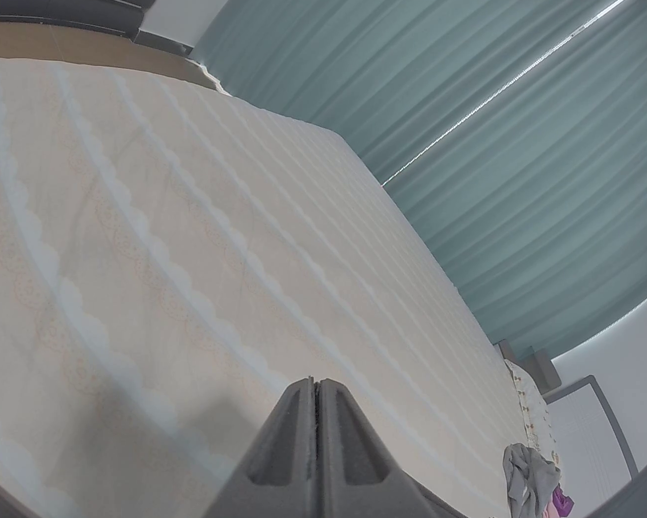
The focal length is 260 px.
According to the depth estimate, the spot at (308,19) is 1.27 m from the camera.
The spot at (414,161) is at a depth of 1.33 m.
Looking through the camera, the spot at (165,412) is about 0.12 m away.
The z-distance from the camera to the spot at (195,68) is 1.69 m.
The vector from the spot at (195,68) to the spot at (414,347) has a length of 2.48 m.
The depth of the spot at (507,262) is 1.34 m.
